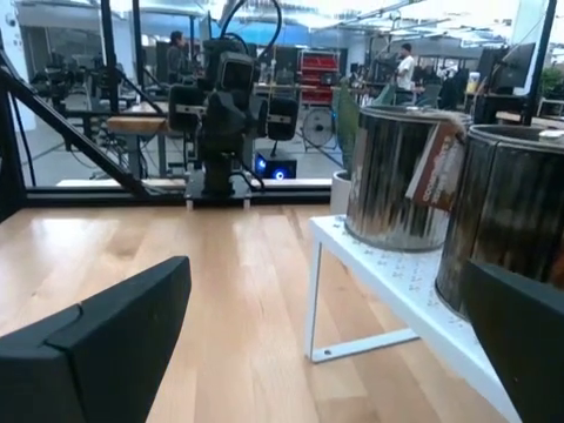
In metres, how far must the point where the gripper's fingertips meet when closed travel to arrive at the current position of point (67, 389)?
0.069

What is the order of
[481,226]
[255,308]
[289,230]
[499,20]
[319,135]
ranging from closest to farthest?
[481,226] → [255,308] → [289,230] → [499,20] → [319,135]

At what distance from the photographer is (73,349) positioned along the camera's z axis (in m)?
0.060

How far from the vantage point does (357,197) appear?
0.270 m

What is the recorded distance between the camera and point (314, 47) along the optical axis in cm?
498.4

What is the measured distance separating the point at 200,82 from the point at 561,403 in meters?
0.632

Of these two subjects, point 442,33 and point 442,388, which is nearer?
point 442,388

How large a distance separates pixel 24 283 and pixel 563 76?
163.55 inches

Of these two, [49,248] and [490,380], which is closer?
[490,380]

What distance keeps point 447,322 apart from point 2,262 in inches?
21.62

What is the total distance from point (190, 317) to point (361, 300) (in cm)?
19.4

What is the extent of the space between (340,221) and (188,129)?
0.326m

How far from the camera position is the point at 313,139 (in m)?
5.719

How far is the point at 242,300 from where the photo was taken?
0.444 metres

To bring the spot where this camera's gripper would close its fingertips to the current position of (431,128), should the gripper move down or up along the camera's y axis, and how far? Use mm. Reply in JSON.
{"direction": "up", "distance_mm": 68}

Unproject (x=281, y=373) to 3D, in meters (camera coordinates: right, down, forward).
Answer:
(0.000, 0.143, 0.337)

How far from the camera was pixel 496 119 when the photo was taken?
149.15 inches

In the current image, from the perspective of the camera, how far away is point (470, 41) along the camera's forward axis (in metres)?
4.310

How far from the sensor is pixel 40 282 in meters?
0.462

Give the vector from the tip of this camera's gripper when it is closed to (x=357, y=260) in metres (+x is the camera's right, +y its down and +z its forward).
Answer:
(0.036, 0.014, 0.141)

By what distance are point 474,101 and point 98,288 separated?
172.79 inches

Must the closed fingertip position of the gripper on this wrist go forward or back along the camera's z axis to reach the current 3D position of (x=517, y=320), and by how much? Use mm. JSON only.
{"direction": "back", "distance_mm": 27}

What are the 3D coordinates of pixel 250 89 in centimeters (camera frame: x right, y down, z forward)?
(-4.6, -18.2, 57.0)

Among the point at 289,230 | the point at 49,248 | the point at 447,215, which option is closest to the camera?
the point at 447,215

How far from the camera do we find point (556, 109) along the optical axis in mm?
3215

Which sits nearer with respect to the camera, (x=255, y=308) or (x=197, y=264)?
(x=255, y=308)

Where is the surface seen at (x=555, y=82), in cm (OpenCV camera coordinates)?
(244.1, -114.9, 329.2)
